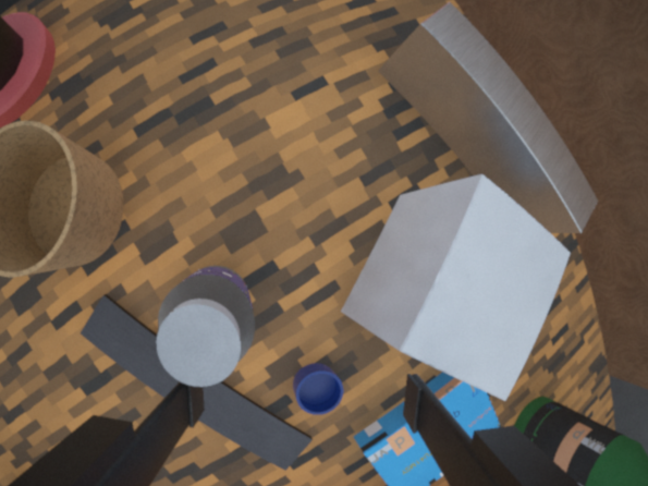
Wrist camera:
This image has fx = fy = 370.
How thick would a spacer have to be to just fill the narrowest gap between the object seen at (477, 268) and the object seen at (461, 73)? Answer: 4 centimeters.
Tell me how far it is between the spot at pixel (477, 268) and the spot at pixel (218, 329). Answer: 11 centimeters.
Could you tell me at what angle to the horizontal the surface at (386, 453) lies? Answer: 0°.
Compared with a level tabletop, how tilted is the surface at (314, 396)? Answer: 0°.
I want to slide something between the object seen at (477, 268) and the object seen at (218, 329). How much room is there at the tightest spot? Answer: 6 centimeters.
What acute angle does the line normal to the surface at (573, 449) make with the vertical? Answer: 90°.
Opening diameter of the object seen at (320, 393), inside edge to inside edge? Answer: 3 centimeters.
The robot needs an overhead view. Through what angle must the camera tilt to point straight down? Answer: 13°.
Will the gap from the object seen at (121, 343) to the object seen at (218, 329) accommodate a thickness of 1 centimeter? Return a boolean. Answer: True
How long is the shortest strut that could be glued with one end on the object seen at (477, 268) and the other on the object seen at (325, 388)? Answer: 4 centimeters.
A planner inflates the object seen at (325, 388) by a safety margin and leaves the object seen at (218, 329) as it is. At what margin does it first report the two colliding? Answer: 5 centimeters.
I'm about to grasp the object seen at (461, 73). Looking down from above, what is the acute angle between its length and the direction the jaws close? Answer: 42°.
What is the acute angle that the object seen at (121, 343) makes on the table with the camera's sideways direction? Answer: 38°.
